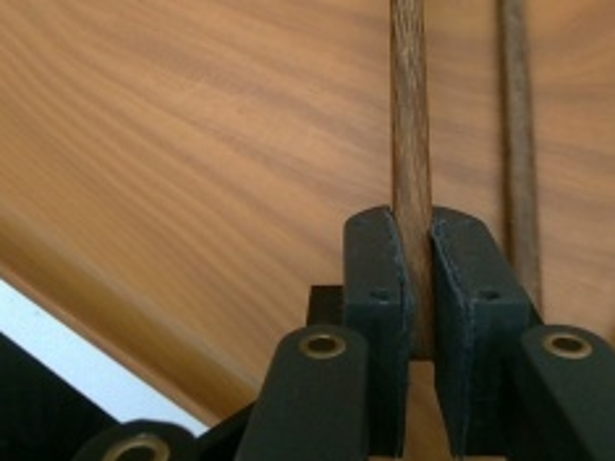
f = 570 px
**Question:** Looking at this photo, what's the depth of the spot at pixel (30, 425)? I need it in metres. Digits only.
**Answer:** 0.281

**Question:** What is the depth value of the spot at pixel (158, 415)? I need it in metres. Digits only.
**Answer:** 0.131

**Question:** please estimate depth for the spot at pixel (27, 383)
I need it in metres. Digits only.
**Answer:** 0.277

